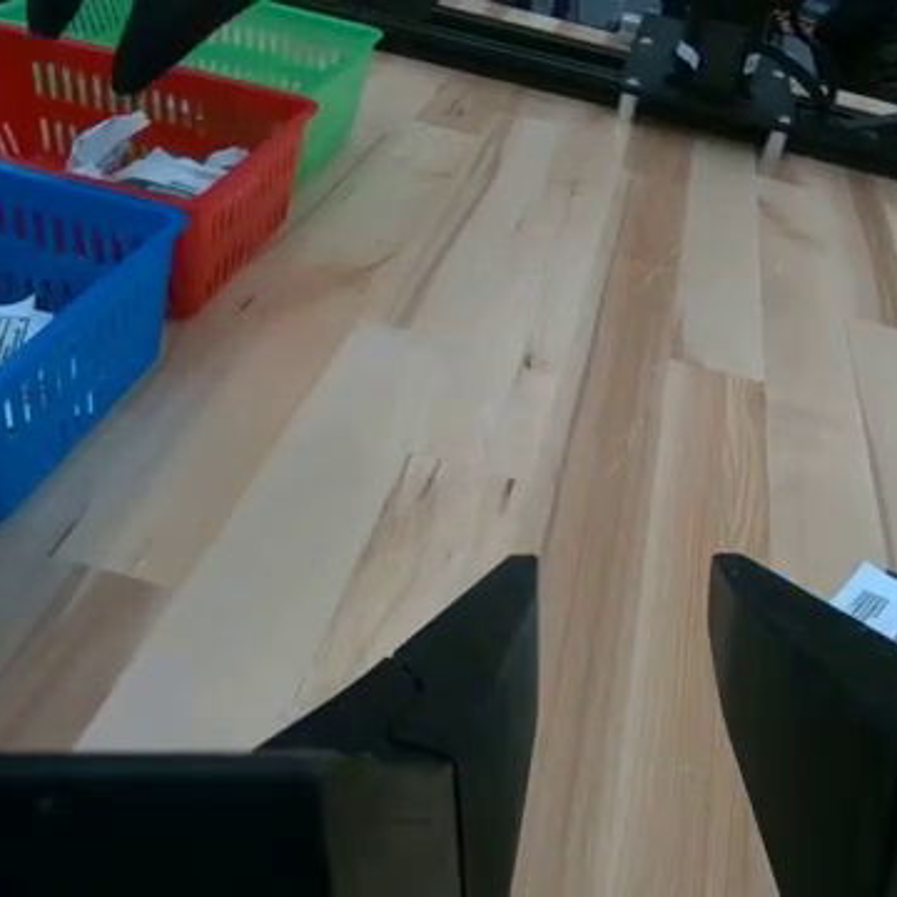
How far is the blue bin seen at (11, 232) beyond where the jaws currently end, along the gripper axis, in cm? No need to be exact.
19 cm more.

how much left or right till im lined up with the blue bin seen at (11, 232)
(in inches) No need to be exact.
For the blue bin seen at (11, 232): 8 in left.

